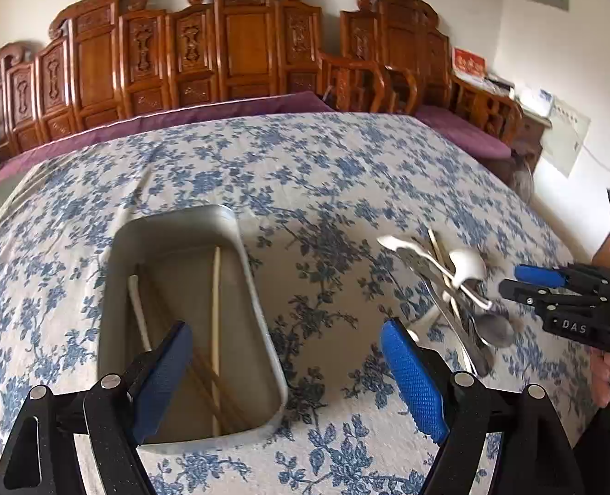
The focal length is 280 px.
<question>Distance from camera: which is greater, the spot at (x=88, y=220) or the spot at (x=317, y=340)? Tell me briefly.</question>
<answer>That would be the spot at (x=88, y=220).</answer>
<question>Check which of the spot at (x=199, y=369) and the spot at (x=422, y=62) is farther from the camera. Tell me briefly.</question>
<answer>It's the spot at (x=422, y=62).</answer>
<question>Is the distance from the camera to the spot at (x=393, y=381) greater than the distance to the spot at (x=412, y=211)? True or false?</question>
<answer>False</answer>
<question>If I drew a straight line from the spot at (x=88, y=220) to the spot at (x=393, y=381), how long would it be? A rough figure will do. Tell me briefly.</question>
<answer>Approximately 426 millimeters.</answer>
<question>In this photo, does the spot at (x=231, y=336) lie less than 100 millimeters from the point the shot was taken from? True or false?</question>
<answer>False</answer>
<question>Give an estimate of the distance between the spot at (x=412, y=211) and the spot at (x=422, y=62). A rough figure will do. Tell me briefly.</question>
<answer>I'd say 1384 millimeters.</answer>
